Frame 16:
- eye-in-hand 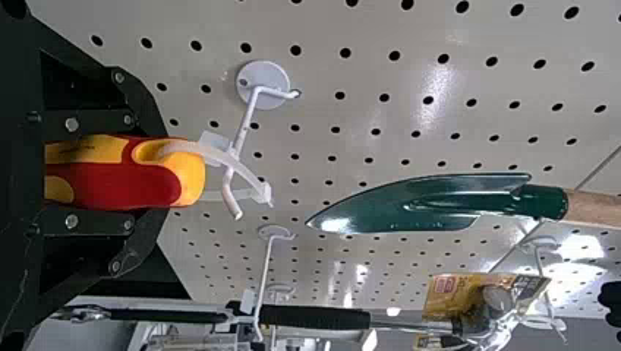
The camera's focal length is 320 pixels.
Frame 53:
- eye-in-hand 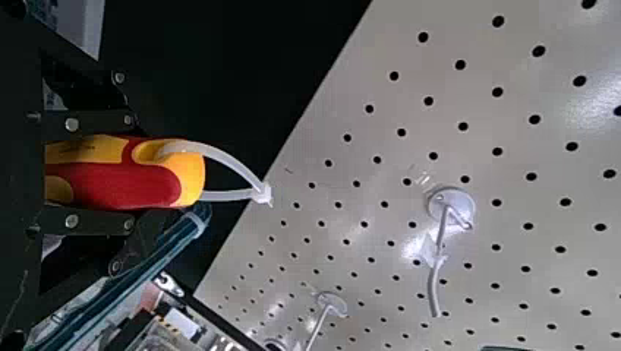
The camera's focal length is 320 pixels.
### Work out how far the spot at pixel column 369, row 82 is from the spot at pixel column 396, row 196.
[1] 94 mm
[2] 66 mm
[1] 94 mm

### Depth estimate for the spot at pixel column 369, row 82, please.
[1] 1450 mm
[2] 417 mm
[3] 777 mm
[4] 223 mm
[4] 223 mm

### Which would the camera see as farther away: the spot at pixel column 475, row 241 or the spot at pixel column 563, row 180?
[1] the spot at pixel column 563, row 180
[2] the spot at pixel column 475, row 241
[2] the spot at pixel column 475, row 241

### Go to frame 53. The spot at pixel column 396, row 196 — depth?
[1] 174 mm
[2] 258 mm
[2] 258 mm

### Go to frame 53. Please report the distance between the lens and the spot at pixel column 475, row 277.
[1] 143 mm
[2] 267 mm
[2] 267 mm

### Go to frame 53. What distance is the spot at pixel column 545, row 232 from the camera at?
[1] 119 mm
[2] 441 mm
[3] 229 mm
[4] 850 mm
[3] 229 mm

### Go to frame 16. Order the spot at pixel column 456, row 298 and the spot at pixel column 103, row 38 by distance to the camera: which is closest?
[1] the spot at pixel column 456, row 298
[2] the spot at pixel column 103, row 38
[2] the spot at pixel column 103, row 38

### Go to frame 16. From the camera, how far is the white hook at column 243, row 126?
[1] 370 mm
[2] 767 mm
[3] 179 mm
[3] 179 mm

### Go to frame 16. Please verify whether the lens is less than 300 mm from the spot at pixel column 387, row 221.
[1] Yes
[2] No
[1] Yes

